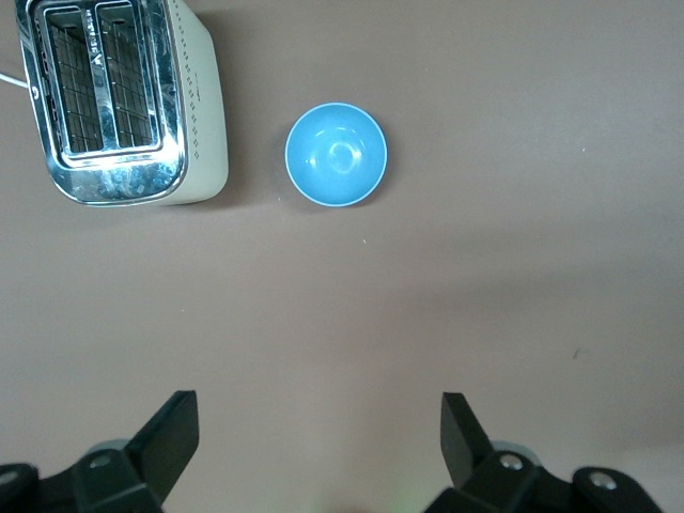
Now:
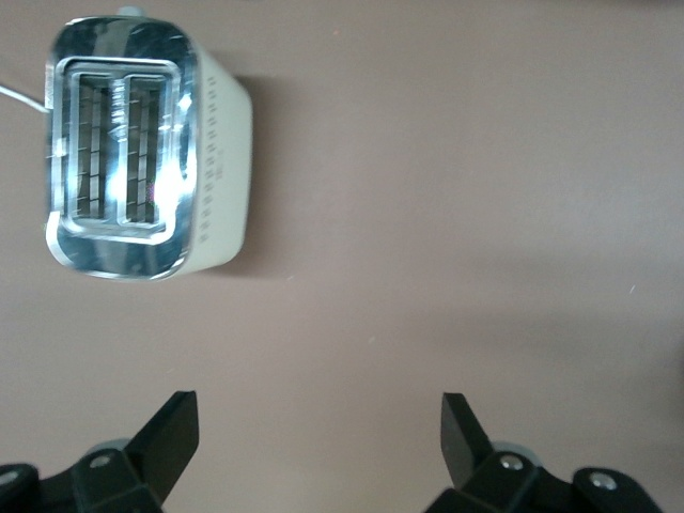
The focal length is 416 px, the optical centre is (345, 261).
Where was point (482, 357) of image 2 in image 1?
[465, 239]
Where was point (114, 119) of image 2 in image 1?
[90, 49]
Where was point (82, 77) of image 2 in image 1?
[50, 14]
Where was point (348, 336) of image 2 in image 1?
[342, 243]
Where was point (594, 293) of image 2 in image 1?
[552, 162]
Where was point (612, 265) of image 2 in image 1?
[564, 134]
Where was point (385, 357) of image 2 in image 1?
[378, 256]
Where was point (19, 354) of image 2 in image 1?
[30, 325]
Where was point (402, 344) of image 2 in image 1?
[392, 241]
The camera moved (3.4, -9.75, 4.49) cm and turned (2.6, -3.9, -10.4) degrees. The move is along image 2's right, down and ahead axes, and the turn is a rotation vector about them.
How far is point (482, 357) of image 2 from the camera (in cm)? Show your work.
Match in image 1: (465, 239)
Lens distortion: small
With the camera's turn undone = (465, 239) rotated by (-2.6, 3.9, 10.4) degrees = (497, 283)
Disparity in y = 283 - 357 = -74 px
Pixels from centre = 283 - 261 = 22 px
Depth = (focal length * move down - pixels from centre * move ahead) / disparity = (416 * (-9.75) - 22 * 4.49) / (-74) = (-4056 - 98.78) / (-74) = -4154.78 / (-74) = 56.1 cm
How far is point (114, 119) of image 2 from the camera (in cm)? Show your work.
Match in image 1: (90, 49)
Lens distortion: small
With the camera's turn undone = (90, 49) rotated by (-2.6, 3.9, 10.4) degrees = (170, 42)
Disparity in y = 42 - 119 = -77 px
Pixels from centre = 42 - 261 = -219 px
Depth = (focal length * move down - pixels from centre * move ahead) / disparity = (416 * (-9.75) - (-219) * 4.49) / (-77) = (-4056 - (-983.31)) / (-77) = -3072.69 / (-77) = 39.9 cm
